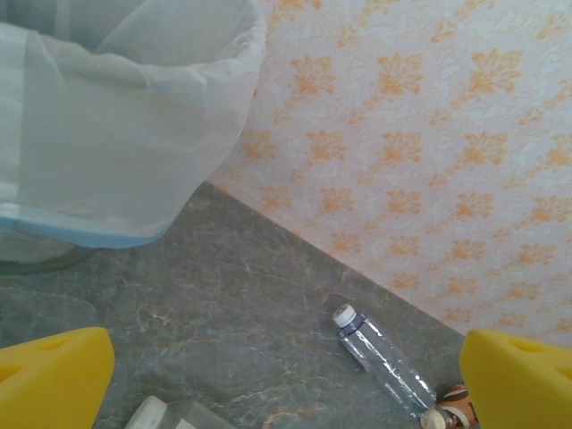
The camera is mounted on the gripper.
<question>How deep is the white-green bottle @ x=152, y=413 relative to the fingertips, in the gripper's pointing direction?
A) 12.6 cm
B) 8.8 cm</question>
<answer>A)</answer>
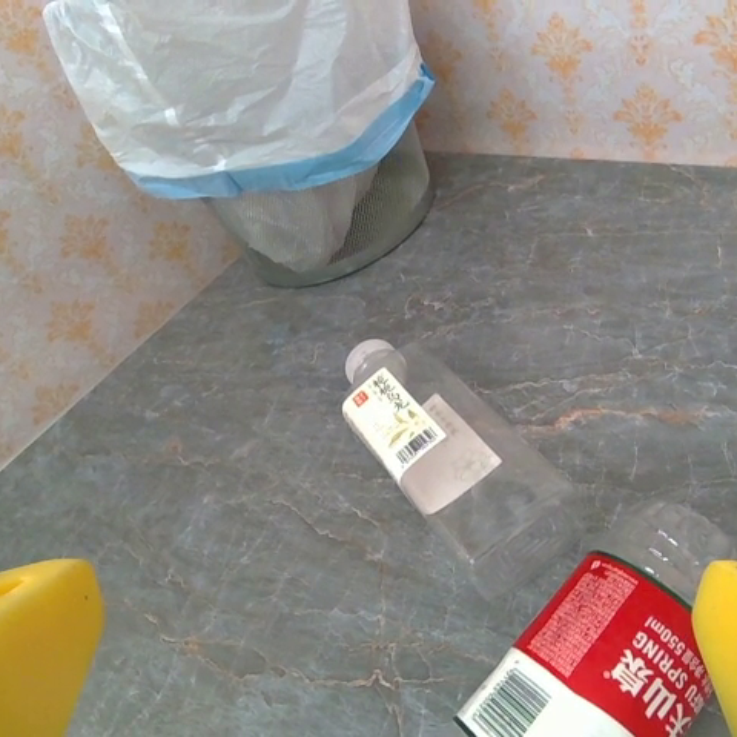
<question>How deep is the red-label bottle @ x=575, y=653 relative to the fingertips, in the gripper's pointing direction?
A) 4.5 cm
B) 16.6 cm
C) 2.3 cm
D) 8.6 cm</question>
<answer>D)</answer>
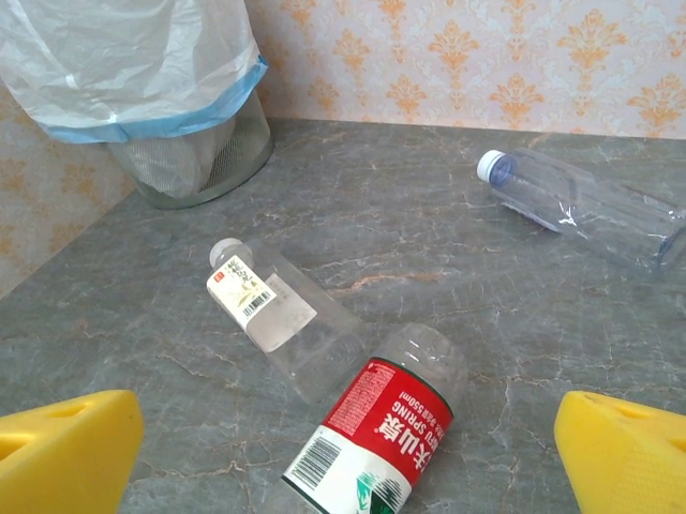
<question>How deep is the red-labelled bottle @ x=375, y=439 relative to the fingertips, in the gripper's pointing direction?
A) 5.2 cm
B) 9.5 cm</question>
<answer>B)</answer>
